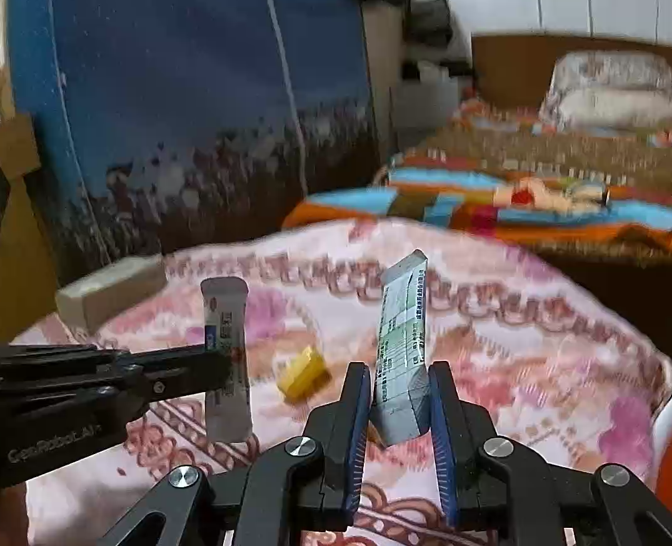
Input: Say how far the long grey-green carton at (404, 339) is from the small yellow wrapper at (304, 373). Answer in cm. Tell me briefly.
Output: ~10.2 cm
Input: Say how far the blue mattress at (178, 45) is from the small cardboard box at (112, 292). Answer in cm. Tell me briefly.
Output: ~82.6 cm
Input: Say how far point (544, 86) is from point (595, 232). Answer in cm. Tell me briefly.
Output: ~193.6 cm
